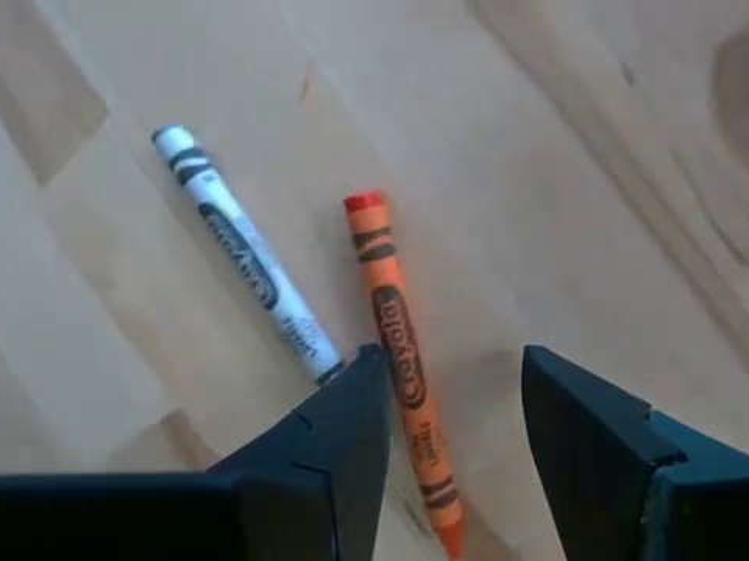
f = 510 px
Someone wants to drag the white crayon at (227, 218) to the orange-red crayon at (369, 218). Do they drag it right or left in the picture?
1) right 2) left
1)
Would the fingertips undershoot the level of the white crayon at (227, 218) were the gripper moved 5 centimetres forward along its axis?
1) Yes 2) No
2)
Looking at this image, if the gripper moves 2.4 centimetres forward, will the fingertips stop short of the orange-red crayon at (369, 218)?
1) Yes 2) No
2)
